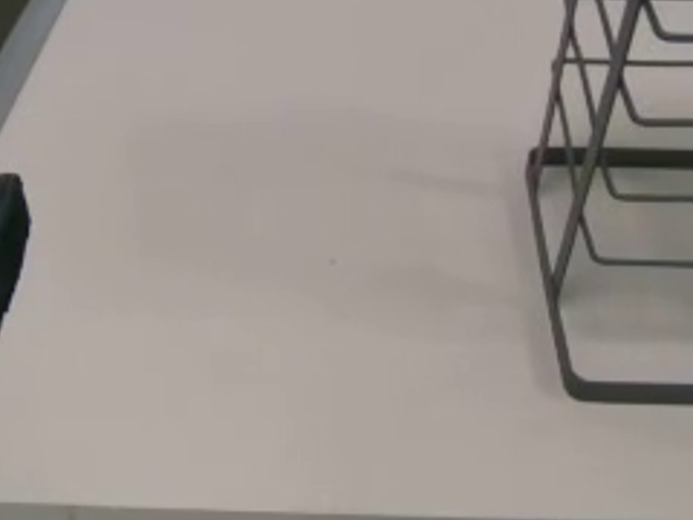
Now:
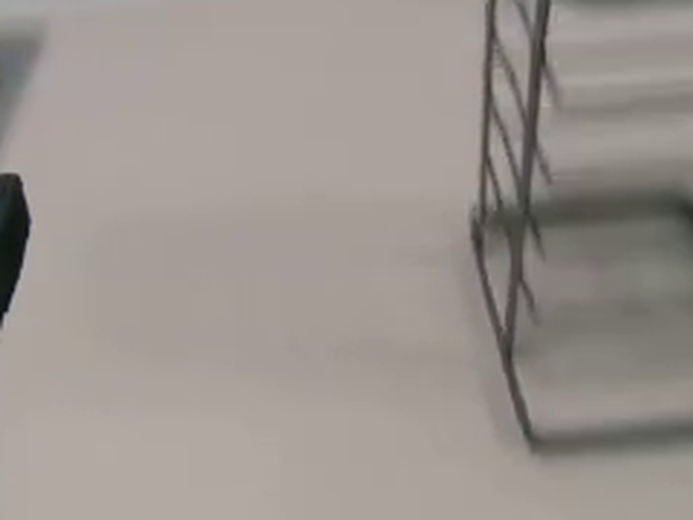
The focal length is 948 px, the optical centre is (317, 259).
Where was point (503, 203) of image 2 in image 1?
[572, 141]
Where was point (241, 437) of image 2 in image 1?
[272, 349]
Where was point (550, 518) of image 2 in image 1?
[580, 467]
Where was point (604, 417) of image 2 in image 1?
[647, 372]
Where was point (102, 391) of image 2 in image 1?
[135, 287]
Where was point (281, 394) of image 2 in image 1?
[317, 311]
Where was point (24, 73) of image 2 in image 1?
out of view
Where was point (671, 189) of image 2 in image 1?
out of view
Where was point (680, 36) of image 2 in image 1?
out of view
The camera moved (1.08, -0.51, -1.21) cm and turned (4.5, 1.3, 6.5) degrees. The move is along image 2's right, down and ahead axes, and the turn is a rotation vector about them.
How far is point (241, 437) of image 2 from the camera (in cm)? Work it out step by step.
Match in image 1: (272, 349)
Lens distortion: small
With the camera's turn undone = (272, 349) rotated by (-4.5, -1.3, -6.5) degrees = (265, 431)
Disparity in x = 265 − 241 = 24 px
Pixels from centre = 265 − 317 = -52 px
Depth = (focal length × move right − pixels from centre × move ahead) ÷ disparity = (948 × 1.08 − (-52) × (-1.21)) ÷ 24 = (1023.84 − 62.92) ÷ 24 = 960.92 ÷ 24 = 40.0 cm
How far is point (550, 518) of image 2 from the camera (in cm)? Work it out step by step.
Match in image 1: (580, 467)
Lens distortion: small
With the camera's turn undone = (580, 467) rotated by (-4.5, -1.3, -6.5) degrees = (588, 514)
Disparity in x = 588 − 550 = 38 px
Pixels from centre = 588 − 317 = 271 px
Depth = (focal length × move right − pixels from centre × move ahead) ÷ disparity = (948 × 1.08 − 271 × (-1.21)) ÷ 38 = (1023.84 − (-327.91)) ÷ 38 = 1351.75 ÷ 38 = 35.6 cm
